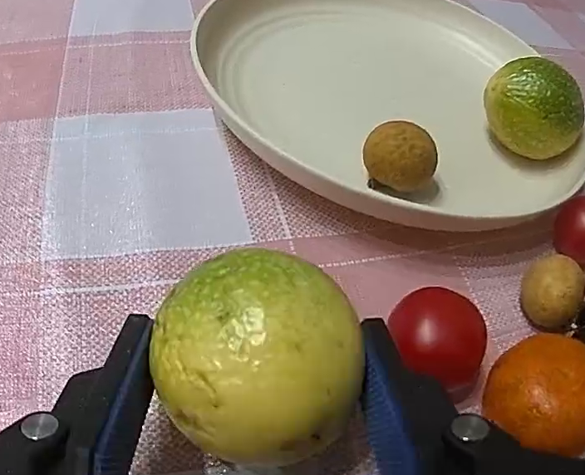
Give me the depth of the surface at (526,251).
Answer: 22.7 cm
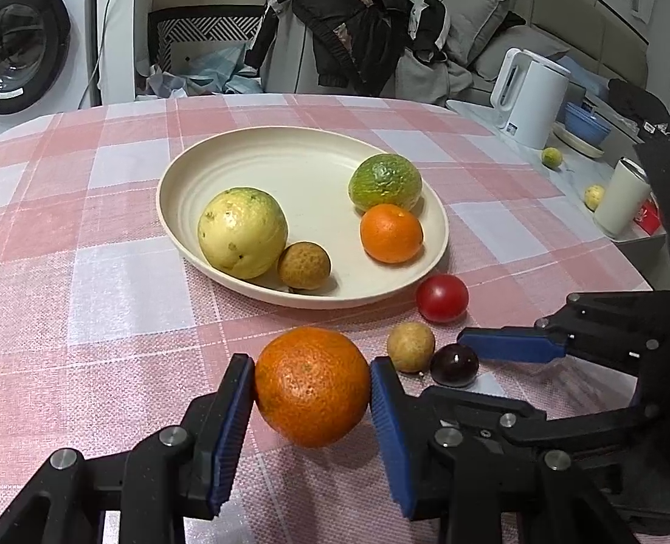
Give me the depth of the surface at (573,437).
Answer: 10.7 cm
